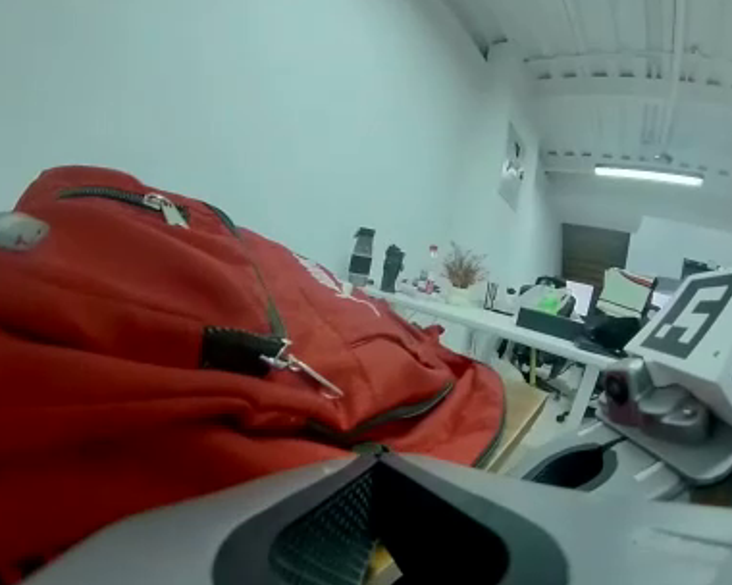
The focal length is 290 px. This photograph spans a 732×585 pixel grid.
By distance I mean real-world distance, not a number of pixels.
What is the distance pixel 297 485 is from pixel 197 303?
0.072 meters

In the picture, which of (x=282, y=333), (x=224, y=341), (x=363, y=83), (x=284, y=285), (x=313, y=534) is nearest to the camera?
(x=313, y=534)

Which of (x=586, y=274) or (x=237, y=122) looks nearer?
(x=237, y=122)

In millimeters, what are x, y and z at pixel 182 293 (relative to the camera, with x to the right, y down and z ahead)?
(-67, -1, 96)

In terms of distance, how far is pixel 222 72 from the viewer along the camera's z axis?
2.560ft

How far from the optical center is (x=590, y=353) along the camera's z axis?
2.290 feet

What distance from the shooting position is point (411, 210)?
1604 mm

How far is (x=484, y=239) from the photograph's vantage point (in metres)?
1.922

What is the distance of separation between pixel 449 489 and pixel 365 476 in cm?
3.3

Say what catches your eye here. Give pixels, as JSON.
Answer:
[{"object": "backpack", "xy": [91, 349]}]

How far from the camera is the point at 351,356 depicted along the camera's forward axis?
152 mm

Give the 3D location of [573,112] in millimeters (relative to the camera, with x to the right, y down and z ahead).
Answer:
(2159, -1946, 2462)

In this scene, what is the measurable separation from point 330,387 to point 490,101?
253.4 cm

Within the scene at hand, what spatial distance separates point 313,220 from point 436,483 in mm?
1164

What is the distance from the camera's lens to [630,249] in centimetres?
359.1

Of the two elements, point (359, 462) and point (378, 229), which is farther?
point (378, 229)

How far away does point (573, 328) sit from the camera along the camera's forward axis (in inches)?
31.85

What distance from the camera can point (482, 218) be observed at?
192.1 cm
